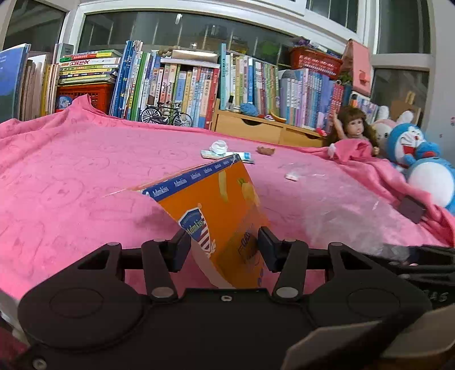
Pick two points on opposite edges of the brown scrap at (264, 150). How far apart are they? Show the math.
Actual span: about 5.0 cm
Endpoints: (256, 149), (274, 152)
Apparent span = sqrt((274 - 256)^2 + (152 - 149)^2) = 18 px
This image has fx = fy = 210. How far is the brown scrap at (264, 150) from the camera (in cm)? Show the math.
Depth = focal length * actual span / apparent span = 210 * 5.0 / 18 = 58.3 cm
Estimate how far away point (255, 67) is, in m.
0.705
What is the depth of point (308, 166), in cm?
55.8
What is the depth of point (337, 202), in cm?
37.1
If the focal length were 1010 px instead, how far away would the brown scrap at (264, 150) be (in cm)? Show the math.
Depth = focal length * actual span / apparent span = 1010 * 5.0 / 18 = 280.6 cm
